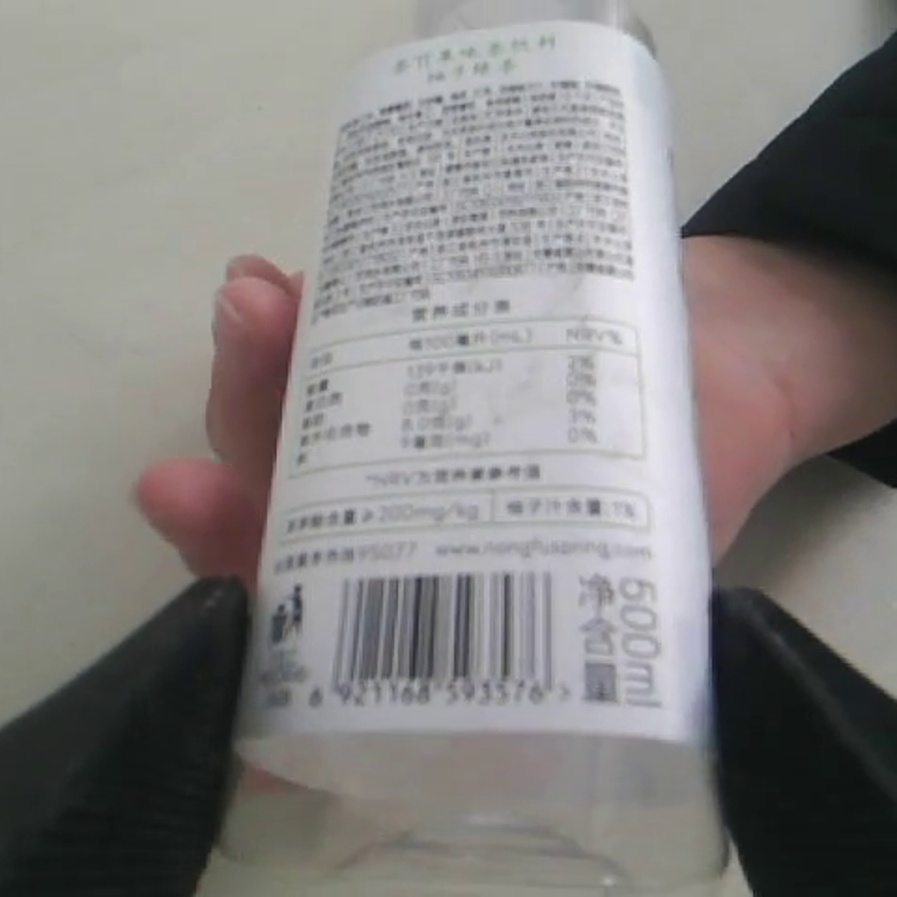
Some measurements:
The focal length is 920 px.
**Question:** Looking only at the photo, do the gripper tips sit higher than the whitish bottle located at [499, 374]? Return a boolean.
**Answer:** False.

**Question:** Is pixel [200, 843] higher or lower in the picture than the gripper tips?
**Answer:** In the picture, pixel [200, 843] appears lower than the gripper tips.

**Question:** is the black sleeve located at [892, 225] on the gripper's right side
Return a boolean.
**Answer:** True

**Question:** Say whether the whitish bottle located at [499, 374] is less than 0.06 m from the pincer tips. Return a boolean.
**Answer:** True

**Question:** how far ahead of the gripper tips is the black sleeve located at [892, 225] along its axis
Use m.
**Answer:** Something like 0.090 m.

